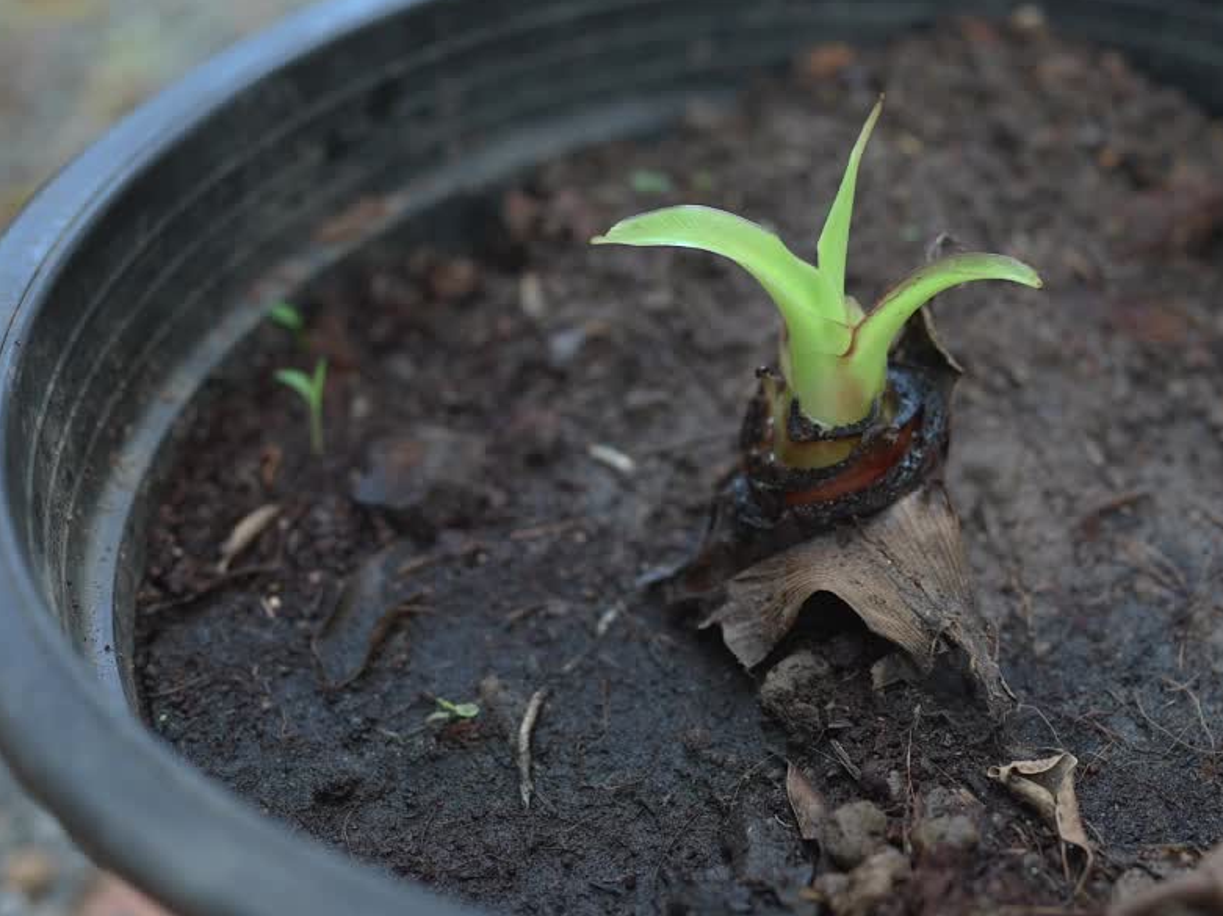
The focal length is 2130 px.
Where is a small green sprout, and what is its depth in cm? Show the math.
Pixel: (816, 292)
Edges: (624, 219), (1042, 284)
Size in pixels = sqrt((1042 - 624)^2 + (284 - 219)^2) = 423 px
Real size: about 6.4 cm
Distance from the camera = focal length * real size / size in pixels = 2130 * 6.4 / 423 = 32.2 cm
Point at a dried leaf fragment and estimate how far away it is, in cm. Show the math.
Pixel: (362, 619)
Edges: (326, 683), (396, 547)
Size in pixels = sqrt((396 - 326)^2 + (683 - 547)^2) = 153 px
Real size: about 2.6 cm
Distance from the camera = focal length * real size / size in pixels = 2130 * 2.6 / 153 = 36.2 cm
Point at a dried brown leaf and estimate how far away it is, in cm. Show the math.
Pixel: (874, 584)
Edges: (727, 589), (971, 589)
Size in pixels = 971 - 727 = 244 px
Real size: about 3.9 cm
Distance from the camera = focal length * real size / size in pixels = 2130 * 3.9 / 244 = 34.0 cm
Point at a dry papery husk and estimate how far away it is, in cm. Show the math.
Pixel: (855, 551)
Edges: (702, 619), (951, 508)
Size in pixels = sqrt((951 - 702)^2 + (619 - 508)^2) = 273 px
Real size: about 4.3 cm
Distance from the camera = focal length * real size / size in pixels = 2130 * 4.3 / 273 = 33.5 cm
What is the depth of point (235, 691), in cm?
34.6
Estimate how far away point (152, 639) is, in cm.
35.1
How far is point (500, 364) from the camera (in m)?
0.412
